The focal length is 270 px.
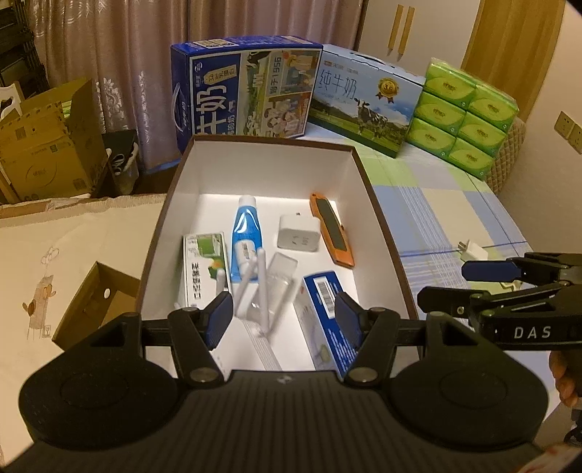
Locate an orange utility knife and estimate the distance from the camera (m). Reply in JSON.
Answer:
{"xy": [332, 236], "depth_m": 0.398}

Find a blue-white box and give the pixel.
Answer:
(327, 313)

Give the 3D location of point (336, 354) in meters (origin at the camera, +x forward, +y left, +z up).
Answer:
(0.237, -0.050, -0.118)

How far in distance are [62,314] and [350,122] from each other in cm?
88.4

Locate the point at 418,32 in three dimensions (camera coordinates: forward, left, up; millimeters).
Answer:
(719, -504, 742)

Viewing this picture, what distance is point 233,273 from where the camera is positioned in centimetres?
35.2

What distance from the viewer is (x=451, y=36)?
1.882 ft

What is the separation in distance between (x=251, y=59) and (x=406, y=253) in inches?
16.32

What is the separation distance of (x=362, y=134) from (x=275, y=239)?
0.379 metres

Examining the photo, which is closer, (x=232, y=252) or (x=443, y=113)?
(x=232, y=252)

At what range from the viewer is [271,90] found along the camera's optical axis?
0.459 metres

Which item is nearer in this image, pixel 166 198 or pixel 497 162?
pixel 166 198

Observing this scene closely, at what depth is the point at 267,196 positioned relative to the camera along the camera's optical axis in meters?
0.459

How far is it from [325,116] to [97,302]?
0.701m

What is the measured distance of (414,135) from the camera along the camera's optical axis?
652 millimetres

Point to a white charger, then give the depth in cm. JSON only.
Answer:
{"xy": [473, 250], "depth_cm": 41.2}

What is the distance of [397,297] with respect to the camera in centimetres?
24.8

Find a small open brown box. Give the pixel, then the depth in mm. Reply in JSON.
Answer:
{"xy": [95, 302], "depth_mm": 484}

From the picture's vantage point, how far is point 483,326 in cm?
10.0

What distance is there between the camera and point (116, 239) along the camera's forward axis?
26.95 inches

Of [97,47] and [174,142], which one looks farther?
[174,142]

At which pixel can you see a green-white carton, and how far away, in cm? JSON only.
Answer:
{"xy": [206, 271], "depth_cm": 31.8}

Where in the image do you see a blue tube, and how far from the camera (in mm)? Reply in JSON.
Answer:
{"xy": [246, 233], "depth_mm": 383}
